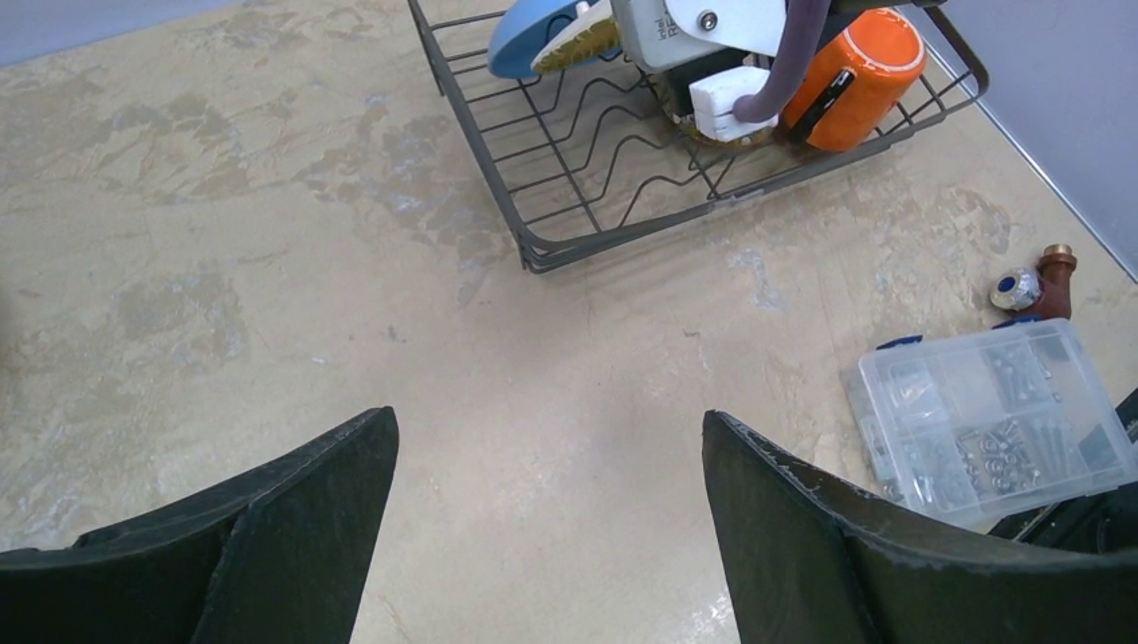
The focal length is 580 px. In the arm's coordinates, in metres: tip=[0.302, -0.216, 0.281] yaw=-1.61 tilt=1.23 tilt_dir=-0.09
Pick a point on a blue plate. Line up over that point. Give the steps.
Blue plate: at (511, 47)
Going straight down, the gripper lands at: (503, 505)
Offset right in the picture ≈ -0.014 m
Offset up in the picture ≈ 0.284 m
Picture right, in the arm's axes = (cos(yaw), sin(yaw)) = (cos(-1.61), sin(-1.61)) = (-0.039, -0.999)
Picture up, in the arm's axes = (-sin(yaw), cos(yaw)) = (0.999, -0.039)
Move = offset right × picture right + offset up × picture up = -0.014 × (-0.039, -0.999) + 0.284 × (0.999, -0.039) = (0.284, 0.003) m
Goal = tip + move = (0.302, -0.216) + (0.284, 0.003) = (0.586, -0.213) m
Distance to move = √(0.284² + 0.003²) = 0.284 m
Already lined up (within 0.02 m)? 0.284 ≥ 0.02, so no
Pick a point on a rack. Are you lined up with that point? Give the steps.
Rack: at (603, 177)
Going straight down, the gripper lands at: (503, 505)
Offset right in the picture ≈ 0.070 m
Offset up in the picture ≈ 0.267 m
Picture right, in the arm's axes = (cos(yaw), sin(yaw)) = (cos(-1.61), sin(-1.61)) = (-0.039, -0.999)
Picture up, in the arm's axes = (-sin(yaw), cos(yaw)) = (0.999, -0.039)
Move = offset right × picture right + offset up × picture up = 0.070 × (-0.039, -0.999) + 0.267 × (0.999, -0.039) = (0.264, -0.080) m
Goal = tip + move = (0.302, -0.216) + (0.264, -0.080) = (0.566, -0.296) m
Distance to move = √(0.264² + (-0.080)²) = 0.276 m
Lined up (within 0.02 m)? 0.276 ≥ 0.02, so no
